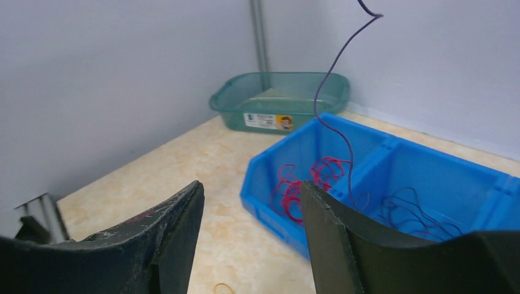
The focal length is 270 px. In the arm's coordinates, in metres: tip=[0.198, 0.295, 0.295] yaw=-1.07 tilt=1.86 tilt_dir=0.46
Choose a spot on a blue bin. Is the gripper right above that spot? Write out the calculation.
Blue bin: pixel (313, 143)
Where the gripper would land: below the picture
Error right in the picture: about 0.090 m
Error up in the picture: about 0.345 m
Picture right, in the arm's axes = (cos(yaw), sin(yaw)) = (cos(-1.07), sin(-1.07)) = (0.480, -0.877)
Picture up, in the arm's axes = (-sin(yaw), cos(yaw)) = (0.877, 0.480)
Move = error right * picture right + error up * picture up = 0.090 * (0.480, -0.877) + 0.345 * (0.877, 0.480) = (0.346, 0.087) m
Target = tip + move = (0.198, 0.295) + (0.346, 0.087) = (0.544, 0.382) m
Distance to move = sqrt(0.346^2 + 0.087^2) = 0.357 m
Lined up (within 0.02 m)? 0.357 >= 0.02, so no
